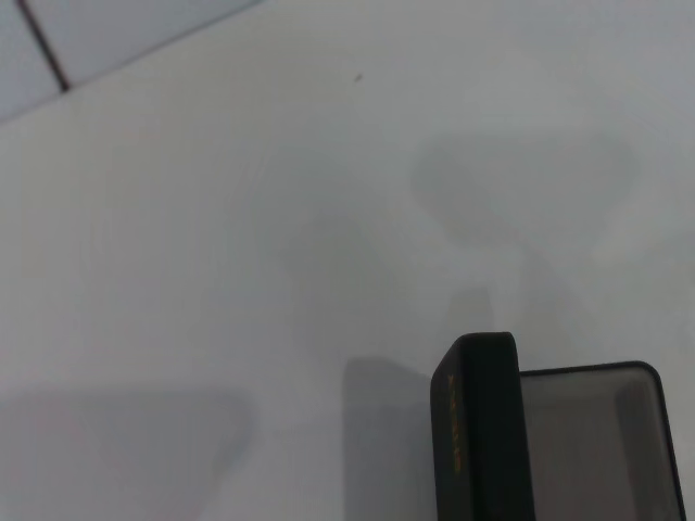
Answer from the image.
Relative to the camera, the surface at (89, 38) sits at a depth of 57 centimeters.
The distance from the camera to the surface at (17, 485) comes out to 47 centimeters.
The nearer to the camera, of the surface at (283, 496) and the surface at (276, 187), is the surface at (283, 496).
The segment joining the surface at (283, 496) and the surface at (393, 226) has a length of 22 centimeters.
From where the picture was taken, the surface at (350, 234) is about 53 centimeters away.
